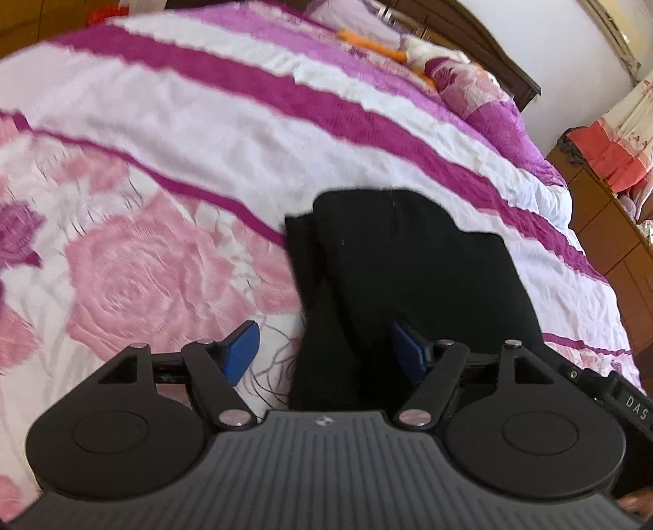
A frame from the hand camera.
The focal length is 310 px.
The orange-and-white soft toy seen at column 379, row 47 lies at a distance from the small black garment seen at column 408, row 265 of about 52.4 in.
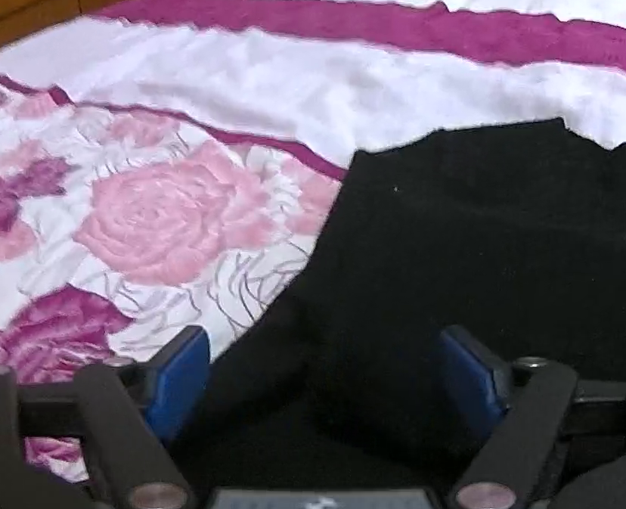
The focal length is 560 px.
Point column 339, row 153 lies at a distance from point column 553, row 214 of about 5.4 in.
